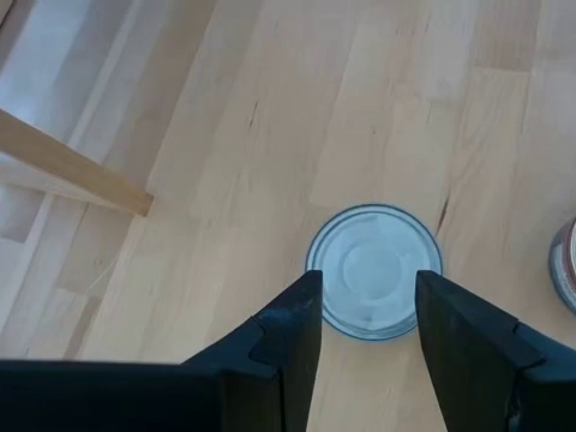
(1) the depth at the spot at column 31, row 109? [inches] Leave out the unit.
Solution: 15
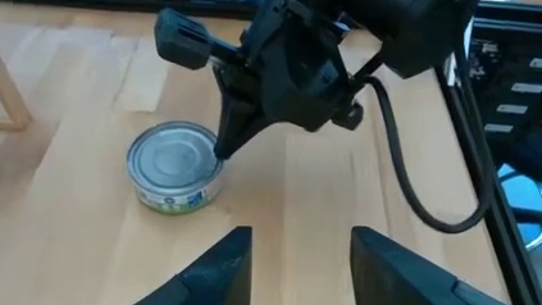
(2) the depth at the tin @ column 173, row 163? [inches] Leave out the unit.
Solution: 14
